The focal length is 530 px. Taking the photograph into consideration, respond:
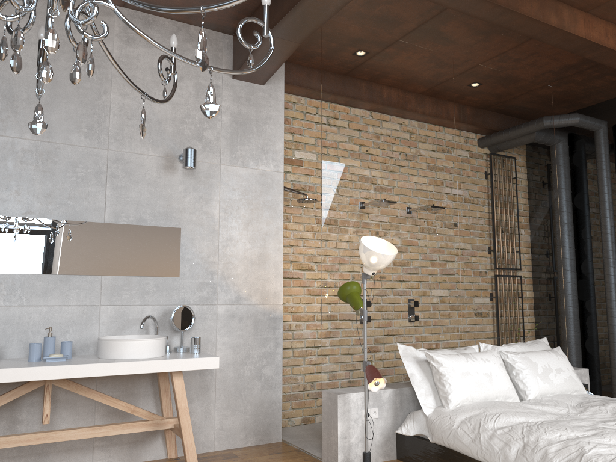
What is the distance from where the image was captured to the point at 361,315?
146 inches

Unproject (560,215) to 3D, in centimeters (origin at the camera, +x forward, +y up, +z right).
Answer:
(612, 18, 290)

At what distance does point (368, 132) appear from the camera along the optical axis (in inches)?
170

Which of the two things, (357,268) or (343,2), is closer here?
(343,2)

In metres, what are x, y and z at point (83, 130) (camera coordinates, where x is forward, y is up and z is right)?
(3.84, 0.72, -1.62)

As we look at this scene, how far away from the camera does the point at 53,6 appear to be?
4.96 feet

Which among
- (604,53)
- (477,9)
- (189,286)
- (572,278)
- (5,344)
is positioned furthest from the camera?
(572,278)

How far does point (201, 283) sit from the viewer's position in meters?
4.15

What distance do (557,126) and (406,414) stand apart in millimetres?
3570

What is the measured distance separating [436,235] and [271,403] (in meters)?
1.96

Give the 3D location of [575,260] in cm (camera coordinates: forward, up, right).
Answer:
(605, -34, 303)

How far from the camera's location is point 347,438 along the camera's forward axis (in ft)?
12.0

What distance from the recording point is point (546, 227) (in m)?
5.30

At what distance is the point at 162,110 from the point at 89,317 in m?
1.64

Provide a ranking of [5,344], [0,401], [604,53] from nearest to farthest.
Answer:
[0,401]
[5,344]
[604,53]

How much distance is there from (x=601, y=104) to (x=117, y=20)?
5179 millimetres

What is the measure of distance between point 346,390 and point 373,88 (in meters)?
2.40

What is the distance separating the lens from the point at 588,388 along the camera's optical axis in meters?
4.88

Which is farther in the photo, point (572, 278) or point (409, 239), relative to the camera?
point (572, 278)

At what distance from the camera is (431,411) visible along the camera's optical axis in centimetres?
367

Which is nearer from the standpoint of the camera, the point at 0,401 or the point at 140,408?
the point at 0,401

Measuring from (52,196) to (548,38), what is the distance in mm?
3857

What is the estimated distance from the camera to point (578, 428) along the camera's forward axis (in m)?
3.09
